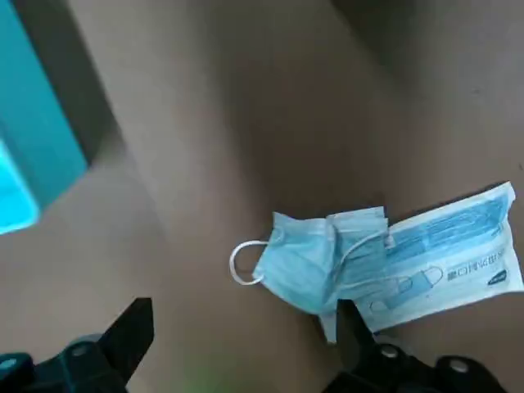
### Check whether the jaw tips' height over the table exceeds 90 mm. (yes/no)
yes

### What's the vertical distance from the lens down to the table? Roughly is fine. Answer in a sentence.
The camera is at 306 mm.

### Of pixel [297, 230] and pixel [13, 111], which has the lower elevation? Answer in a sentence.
Pixel [297, 230] is lower.

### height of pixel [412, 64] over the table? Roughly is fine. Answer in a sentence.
It's 0 mm up.

